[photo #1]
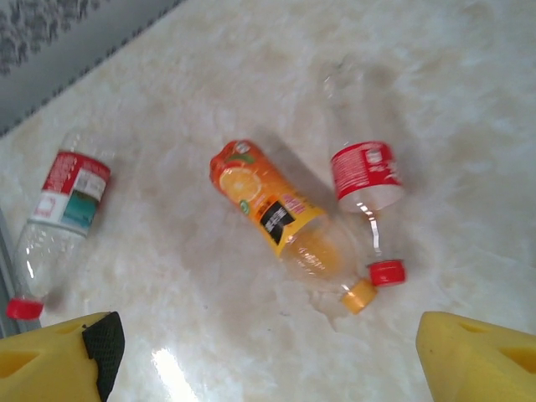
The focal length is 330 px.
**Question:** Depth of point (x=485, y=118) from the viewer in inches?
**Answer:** 13.7

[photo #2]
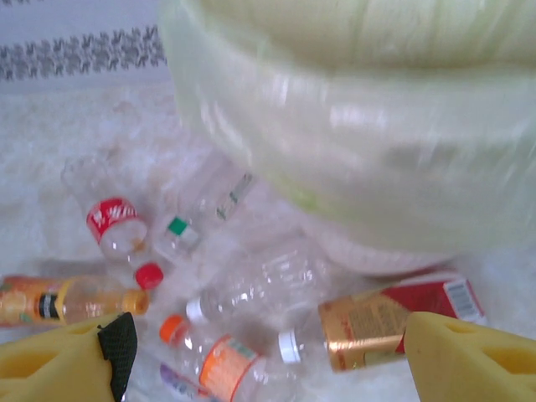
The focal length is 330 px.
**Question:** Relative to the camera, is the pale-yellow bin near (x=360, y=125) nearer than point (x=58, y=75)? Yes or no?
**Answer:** yes

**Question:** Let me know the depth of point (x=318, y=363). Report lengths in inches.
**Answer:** 13.4

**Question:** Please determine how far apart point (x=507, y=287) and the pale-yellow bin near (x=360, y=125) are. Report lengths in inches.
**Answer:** 12.9

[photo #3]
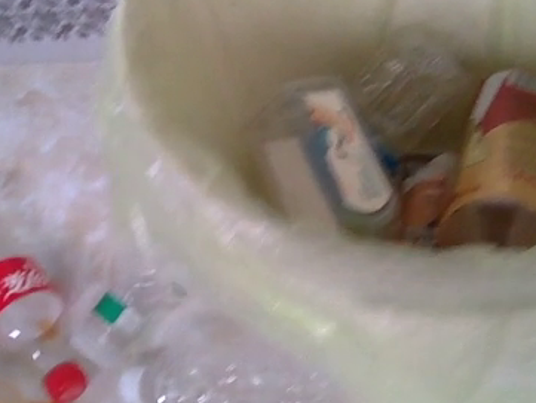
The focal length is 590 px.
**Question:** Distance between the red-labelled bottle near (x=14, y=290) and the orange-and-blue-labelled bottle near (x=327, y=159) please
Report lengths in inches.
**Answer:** 11.5

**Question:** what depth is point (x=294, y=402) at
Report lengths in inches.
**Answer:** 17.4

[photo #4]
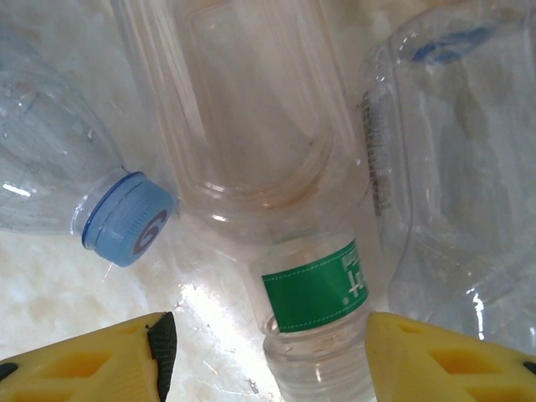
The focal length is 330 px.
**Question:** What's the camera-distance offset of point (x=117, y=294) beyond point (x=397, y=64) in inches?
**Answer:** 0.9

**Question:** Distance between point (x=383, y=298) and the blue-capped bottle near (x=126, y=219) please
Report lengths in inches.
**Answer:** 4.2

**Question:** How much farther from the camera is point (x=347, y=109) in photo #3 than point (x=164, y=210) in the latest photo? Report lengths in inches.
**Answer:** 8.9

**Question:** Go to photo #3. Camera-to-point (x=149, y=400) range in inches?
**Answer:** 18.4

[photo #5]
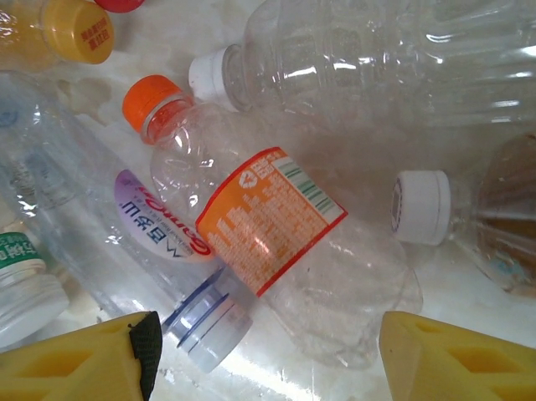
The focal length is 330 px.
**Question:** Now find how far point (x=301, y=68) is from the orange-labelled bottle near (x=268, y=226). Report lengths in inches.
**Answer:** 3.0

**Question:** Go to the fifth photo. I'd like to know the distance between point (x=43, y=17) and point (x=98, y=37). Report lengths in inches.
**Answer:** 1.0

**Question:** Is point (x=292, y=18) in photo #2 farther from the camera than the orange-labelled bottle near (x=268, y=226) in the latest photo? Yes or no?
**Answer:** yes

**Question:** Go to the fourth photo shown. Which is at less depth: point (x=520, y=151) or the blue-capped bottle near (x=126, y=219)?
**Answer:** blue-capped bottle near (x=126, y=219)

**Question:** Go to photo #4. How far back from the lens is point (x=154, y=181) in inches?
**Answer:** 5.8

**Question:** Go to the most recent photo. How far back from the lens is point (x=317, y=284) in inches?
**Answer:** 4.7

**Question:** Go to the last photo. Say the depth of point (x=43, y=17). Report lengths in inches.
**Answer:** 6.3

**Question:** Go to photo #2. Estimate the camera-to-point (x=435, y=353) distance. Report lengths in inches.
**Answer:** 3.1

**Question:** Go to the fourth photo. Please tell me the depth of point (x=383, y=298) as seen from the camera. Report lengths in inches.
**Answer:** 5.5

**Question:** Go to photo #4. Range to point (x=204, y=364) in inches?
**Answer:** 6.0

